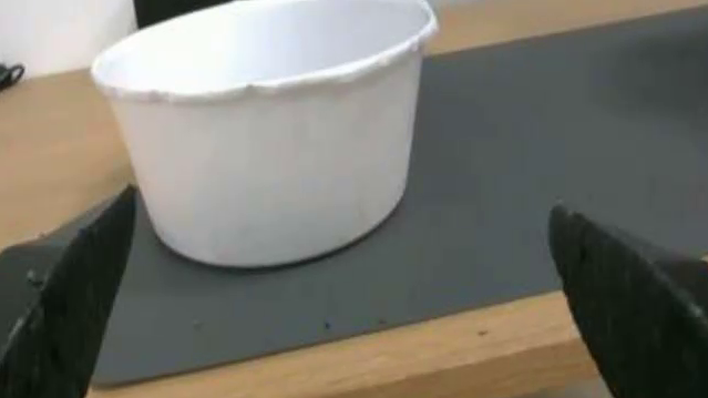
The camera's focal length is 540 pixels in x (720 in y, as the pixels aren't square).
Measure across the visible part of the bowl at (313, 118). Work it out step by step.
Physical span ≈ 17.7 cm
Edges: (133, 168), (418, 89)
Span in the image = √((418 - 133)² + (168 - 89)²) = 296 px
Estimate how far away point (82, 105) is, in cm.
66.2
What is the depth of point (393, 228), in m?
0.344
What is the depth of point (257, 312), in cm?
29.4
